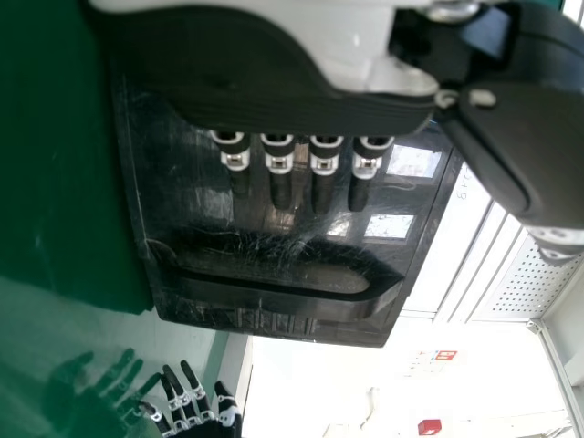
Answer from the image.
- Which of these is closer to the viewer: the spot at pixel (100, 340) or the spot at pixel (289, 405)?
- the spot at pixel (100, 340)
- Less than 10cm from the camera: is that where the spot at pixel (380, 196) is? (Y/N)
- N
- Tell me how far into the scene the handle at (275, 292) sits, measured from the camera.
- about 26.3cm
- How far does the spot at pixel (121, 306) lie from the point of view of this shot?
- about 28.7cm
